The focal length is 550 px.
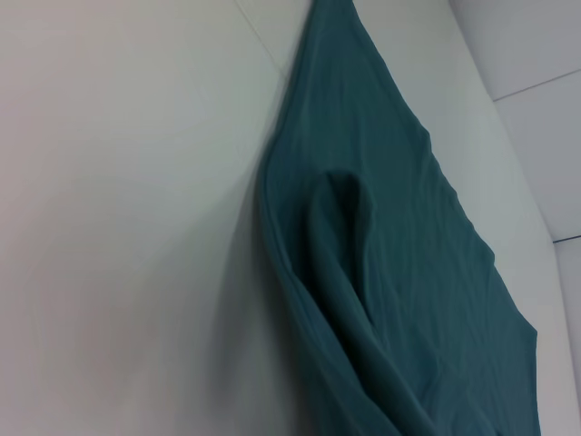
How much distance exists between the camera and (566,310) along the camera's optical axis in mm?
1056

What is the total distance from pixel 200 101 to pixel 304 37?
0.15m

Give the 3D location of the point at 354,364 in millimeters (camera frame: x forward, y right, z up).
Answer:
(288, 36, -74)

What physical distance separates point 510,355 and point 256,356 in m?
0.48

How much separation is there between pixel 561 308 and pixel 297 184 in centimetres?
90.5

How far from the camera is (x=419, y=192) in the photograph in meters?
0.50

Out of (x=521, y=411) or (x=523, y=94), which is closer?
(x=521, y=411)

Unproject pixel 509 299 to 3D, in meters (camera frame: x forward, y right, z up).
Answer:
(0.689, 0.278, -0.096)

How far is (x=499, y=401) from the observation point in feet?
1.75

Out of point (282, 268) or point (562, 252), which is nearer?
point (282, 268)

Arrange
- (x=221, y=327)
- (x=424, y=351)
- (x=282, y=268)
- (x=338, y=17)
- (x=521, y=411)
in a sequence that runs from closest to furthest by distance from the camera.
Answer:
1. (x=221, y=327)
2. (x=282, y=268)
3. (x=424, y=351)
4. (x=338, y=17)
5. (x=521, y=411)

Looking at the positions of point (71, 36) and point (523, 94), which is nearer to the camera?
point (71, 36)

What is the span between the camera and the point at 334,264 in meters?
0.30

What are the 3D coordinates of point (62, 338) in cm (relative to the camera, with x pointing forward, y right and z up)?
(16.8, -6.7, -3.5)

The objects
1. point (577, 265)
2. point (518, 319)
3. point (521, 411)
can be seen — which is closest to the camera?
point (521, 411)

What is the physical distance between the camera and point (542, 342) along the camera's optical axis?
80.0 centimetres

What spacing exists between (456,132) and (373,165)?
0.31 meters

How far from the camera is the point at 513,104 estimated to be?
953mm

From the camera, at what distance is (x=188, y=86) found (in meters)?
0.25

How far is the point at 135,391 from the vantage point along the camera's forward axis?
185mm

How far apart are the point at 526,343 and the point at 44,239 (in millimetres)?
665

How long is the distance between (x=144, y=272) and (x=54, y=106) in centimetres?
6.4

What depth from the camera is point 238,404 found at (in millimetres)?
226
